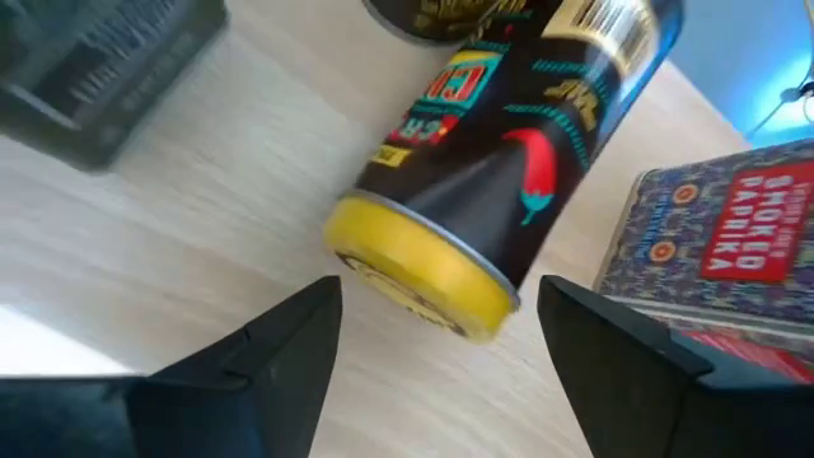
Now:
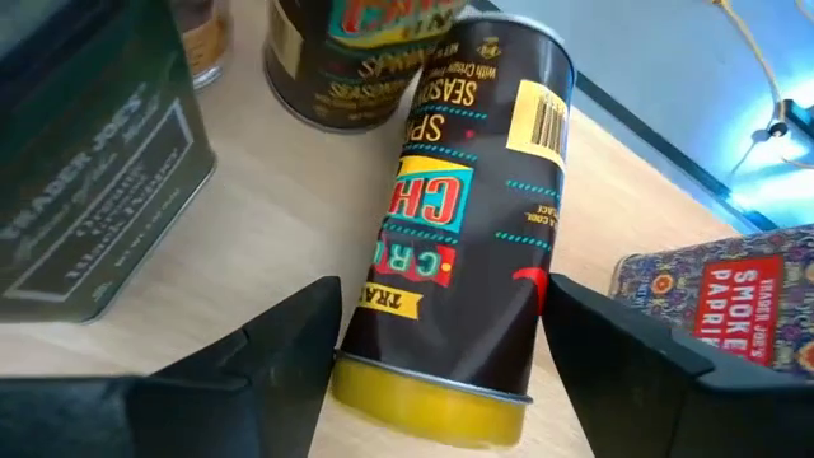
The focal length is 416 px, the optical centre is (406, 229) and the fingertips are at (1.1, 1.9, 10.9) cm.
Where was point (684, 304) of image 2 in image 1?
[707, 212]
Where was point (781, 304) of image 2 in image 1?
[812, 207]
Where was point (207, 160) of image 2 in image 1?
[218, 13]
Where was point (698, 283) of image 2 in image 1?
[725, 191]
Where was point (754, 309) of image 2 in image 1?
[783, 213]
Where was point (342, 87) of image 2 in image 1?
out of view
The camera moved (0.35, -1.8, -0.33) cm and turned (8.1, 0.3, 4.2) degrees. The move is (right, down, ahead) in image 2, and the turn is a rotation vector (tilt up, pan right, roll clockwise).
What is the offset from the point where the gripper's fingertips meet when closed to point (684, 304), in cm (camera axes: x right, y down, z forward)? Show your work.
In image 1: (707, 212)
Lens distortion: small
Corrected for the turn = (707, 212) rotated by (-8.1, -0.3, -4.2) degrees = (704, 249)
Parallax in y = 249 - 304 = -55 px
Pixels from centre = 249 - 229 = 20 px
Depth = (focal length × move down - pixels from centre × move ahead) / parallax = (416 × (-1.8) - 20 × (-0.33)) / (-55) = (-748.8 - (-6.6)) / (-55) = -742.2 / (-55) = 13.5 cm
Right of the camera ≈ 9.2 cm
Down from the camera ≈ 2.5 cm
Offset = (right, down, depth) - fingertips = (9.2, 2.5, 13.5) - (1.1, 1.9, 10.9) = (8.1, 0.6, 2.6) cm
Between the fingers? no
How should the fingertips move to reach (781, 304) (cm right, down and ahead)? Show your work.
In image 1: (812, 207)
Lens distortion: small
Corrected for the turn = (812, 207) rotated by (-8.1, -0.3, -4.2) degrees = (806, 236)
Parallax in y = 236 - 304 = -68 px
Pixels from centre = 236 - 229 = 7 px
Depth = (focal length × move down - pixels from centre × move ahead) / parallax = (416 × (-1.8) - 7 × (-0.33)) / (-68) = (-748.8 - (-2.31)) / (-68) = -746.49 / (-68) = 11.0 cm
Right of the camera ≈ 10.1 cm
Down from the camera ≈ 2.0 cm
Offset = (right, down, depth) - fingertips = (10.1, 2.0, 11.0) - (1.1, 1.9, 10.9) = (9.0, 0.1, 0.1) cm
Between the fingers? no
